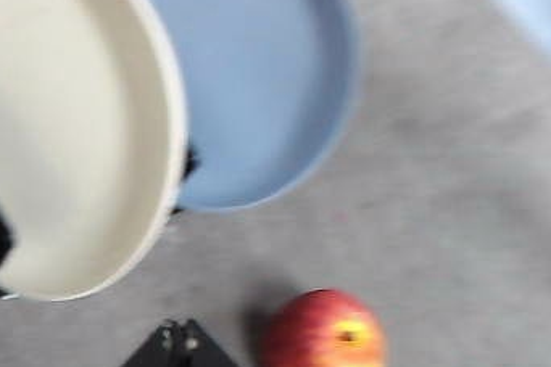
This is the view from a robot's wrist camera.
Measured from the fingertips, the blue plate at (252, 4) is 40.0 centimeters away.
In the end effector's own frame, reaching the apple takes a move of 9.1 centimeters right, 17.8 centimeters down and 28.6 centimeters forward.
